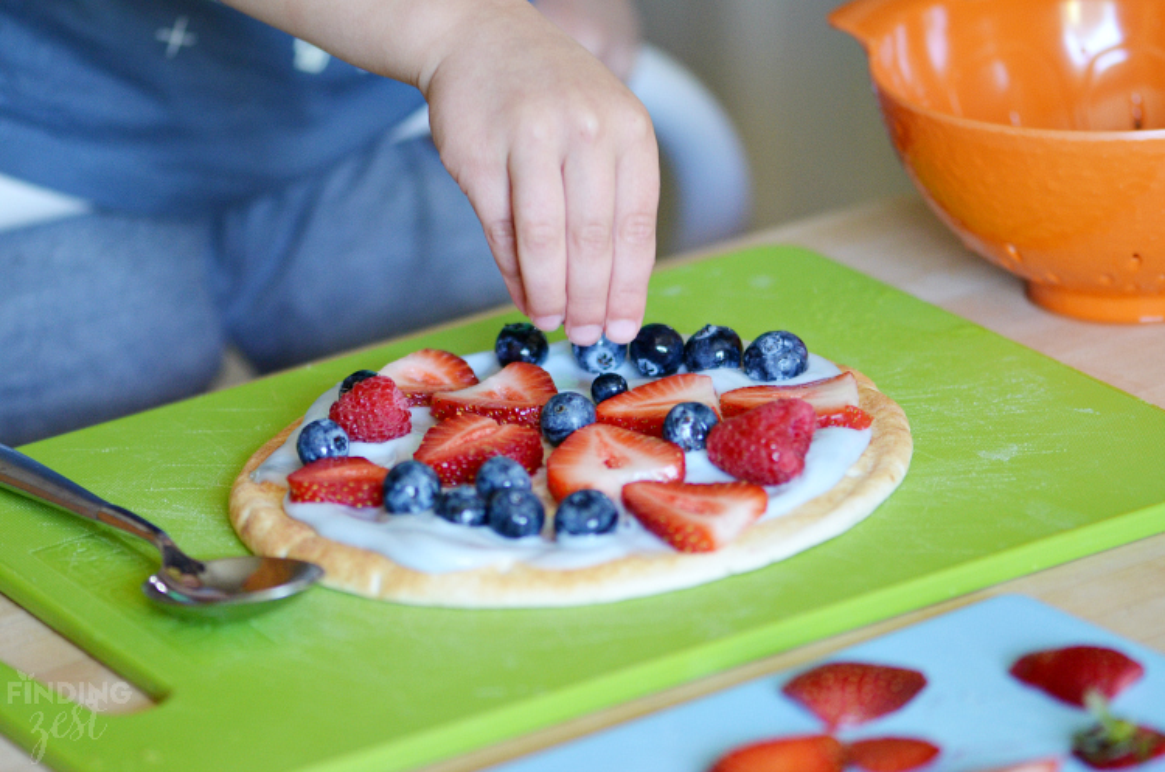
<question>What's the depth to the fruit pizza? Tell me briefly.</question>
<answer>Maybe 493 mm.</answer>
<question>What's the depth to the pizza crust? Tell me briefly.</question>
<answer>Maybe 460 mm.</answer>
<question>What's the depth to the strawberry at (x=853, y=692)? Tell me briefly.</question>
<answer>Maybe 410 mm.</answer>
